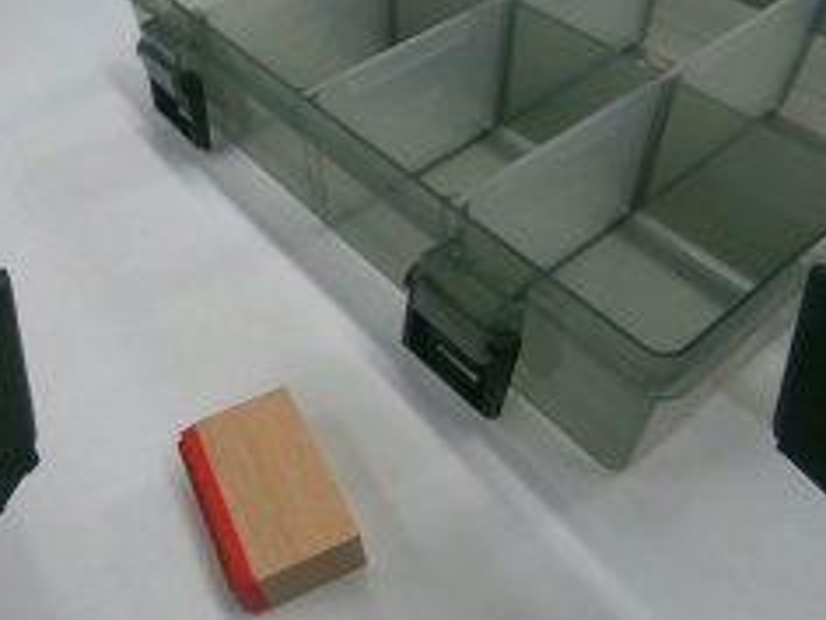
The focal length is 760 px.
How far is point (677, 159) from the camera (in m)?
0.174
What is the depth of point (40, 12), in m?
0.287
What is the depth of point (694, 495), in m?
0.147
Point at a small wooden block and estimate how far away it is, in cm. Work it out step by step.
Location: (281, 523)
Opposite edges: (226, 410), (307, 588)
Apparent span = sqrt((307 - 226)^2 + (588 - 410)^2) = 196 px
True span: about 3.6 cm
Distance = focal length * true span / apparent span = 760 * 3.6 / 196 = 14.0 cm
